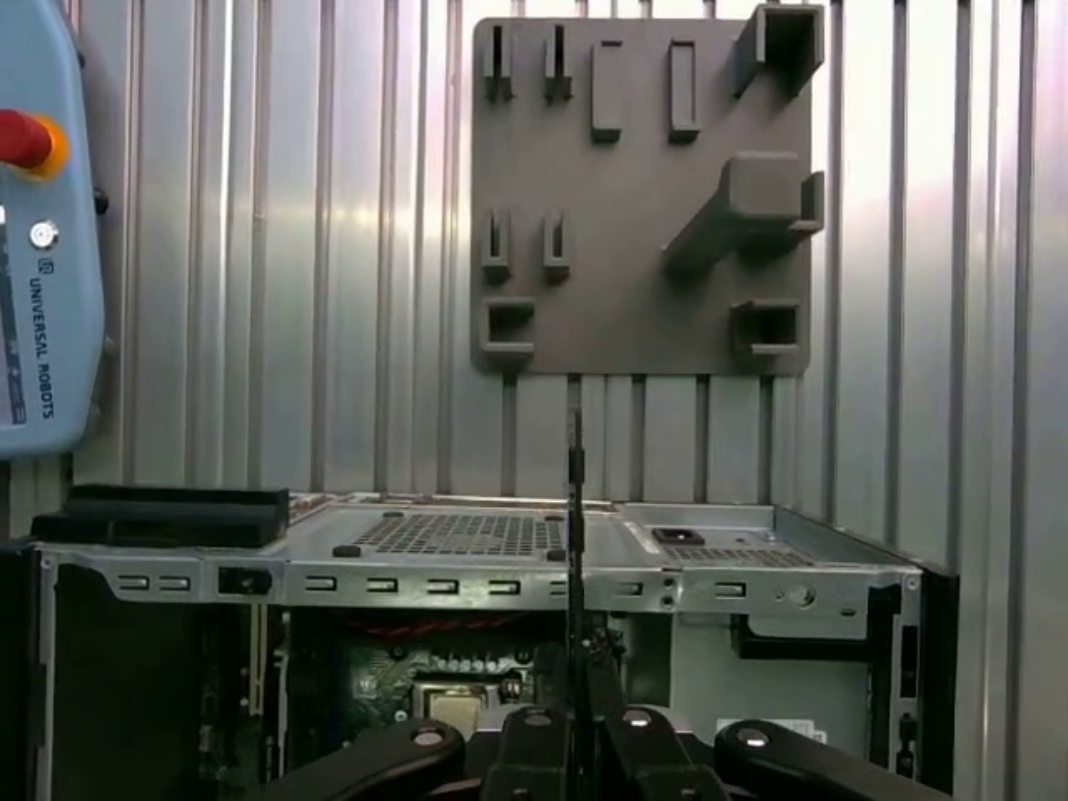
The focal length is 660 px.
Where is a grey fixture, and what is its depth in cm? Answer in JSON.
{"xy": [643, 201], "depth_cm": 40.0}
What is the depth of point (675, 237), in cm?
36.8
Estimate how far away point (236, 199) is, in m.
0.407
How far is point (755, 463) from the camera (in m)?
0.407
